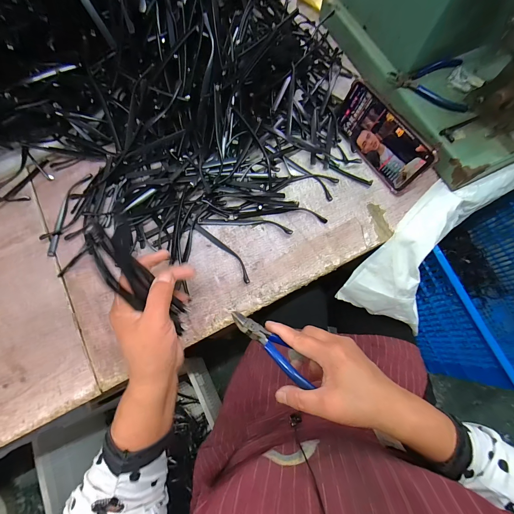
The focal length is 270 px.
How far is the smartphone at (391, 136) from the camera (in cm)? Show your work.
Opposite edges: (345, 96), (420, 174)
Physical size parallel to the image plane ≈ 16.0 cm
Apparent size = √((420 - 345)² + (174 - 96)²) = 108 px
Distance from the camera = focal length × physical size / apparent size = 270 × 16.0 / 108 = 40.0 cm
